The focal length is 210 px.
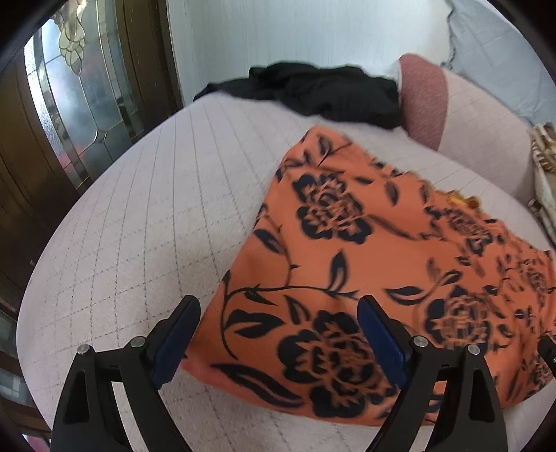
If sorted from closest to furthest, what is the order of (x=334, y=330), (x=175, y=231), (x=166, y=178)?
(x=334, y=330)
(x=175, y=231)
(x=166, y=178)

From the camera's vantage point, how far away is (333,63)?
52.8cm

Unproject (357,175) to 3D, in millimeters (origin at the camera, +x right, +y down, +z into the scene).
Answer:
(84, -66, 205)

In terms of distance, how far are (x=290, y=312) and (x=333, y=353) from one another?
0.04m

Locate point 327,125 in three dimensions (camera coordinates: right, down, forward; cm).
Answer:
(8.9, -20.0, 33.4)

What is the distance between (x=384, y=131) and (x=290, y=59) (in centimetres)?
51.0

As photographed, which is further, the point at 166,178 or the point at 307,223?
the point at 166,178

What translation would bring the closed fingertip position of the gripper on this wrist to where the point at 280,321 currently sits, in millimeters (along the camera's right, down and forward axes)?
(2, 13, -12)

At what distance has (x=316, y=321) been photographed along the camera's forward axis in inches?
4.85

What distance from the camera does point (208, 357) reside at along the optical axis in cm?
9.8

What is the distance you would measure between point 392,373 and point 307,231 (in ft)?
0.40

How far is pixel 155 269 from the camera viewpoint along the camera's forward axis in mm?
174

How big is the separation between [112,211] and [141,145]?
0.628ft

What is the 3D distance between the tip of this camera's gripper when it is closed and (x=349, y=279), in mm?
55

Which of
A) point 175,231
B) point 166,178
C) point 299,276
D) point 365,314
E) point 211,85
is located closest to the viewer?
point 365,314

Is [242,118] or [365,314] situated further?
[242,118]

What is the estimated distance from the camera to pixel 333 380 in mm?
96

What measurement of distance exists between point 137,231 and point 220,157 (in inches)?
5.96

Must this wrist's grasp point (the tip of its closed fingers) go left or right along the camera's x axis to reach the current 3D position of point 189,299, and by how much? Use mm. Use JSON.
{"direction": "left", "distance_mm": 45}

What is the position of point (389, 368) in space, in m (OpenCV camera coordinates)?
(0.046, 0.053, 0.066)

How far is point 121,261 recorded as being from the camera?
0.582ft

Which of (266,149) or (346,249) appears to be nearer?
(346,249)

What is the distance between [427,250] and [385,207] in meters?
0.06

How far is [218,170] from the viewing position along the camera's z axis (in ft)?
0.85

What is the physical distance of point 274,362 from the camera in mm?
100

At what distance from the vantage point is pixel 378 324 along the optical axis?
0.08m

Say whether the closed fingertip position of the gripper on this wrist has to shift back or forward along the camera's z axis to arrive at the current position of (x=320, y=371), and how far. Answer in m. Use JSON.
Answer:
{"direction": "back", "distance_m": 0.031}
